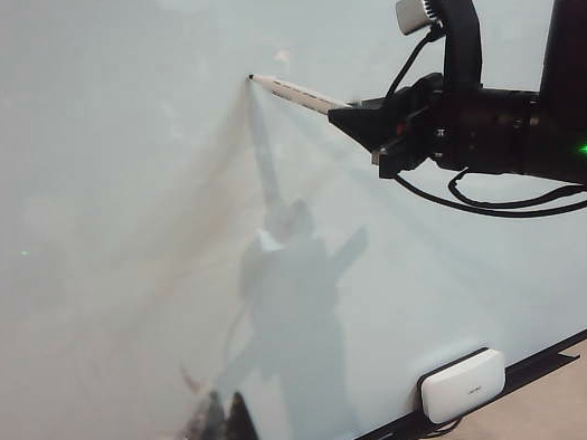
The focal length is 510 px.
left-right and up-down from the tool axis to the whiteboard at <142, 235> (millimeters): 116 left, 173 down
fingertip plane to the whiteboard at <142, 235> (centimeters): 34
